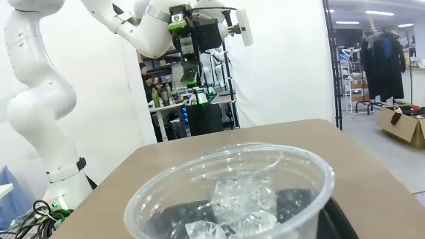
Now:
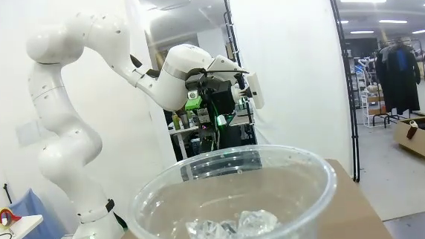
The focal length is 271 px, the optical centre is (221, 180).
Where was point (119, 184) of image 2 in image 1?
[96, 159]
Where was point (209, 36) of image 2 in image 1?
hidden
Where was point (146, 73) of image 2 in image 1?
[127, 20]
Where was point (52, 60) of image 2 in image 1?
[31, 7]
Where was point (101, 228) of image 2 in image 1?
[70, 188]
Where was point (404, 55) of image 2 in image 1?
[390, 42]
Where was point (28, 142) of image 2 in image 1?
[5, 116]
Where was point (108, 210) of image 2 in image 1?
[79, 168]
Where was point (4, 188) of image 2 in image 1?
out of view
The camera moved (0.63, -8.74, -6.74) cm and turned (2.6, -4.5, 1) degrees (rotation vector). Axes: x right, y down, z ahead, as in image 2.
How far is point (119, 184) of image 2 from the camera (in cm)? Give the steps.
Same point in image 1: (96, 159)
Lens distortion: too large to triangulate
Depth ≈ 200.8 cm
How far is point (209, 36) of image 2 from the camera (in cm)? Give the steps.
Same point in image 1: hidden, so can't triangulate
Depth ≈ 449.1 cm
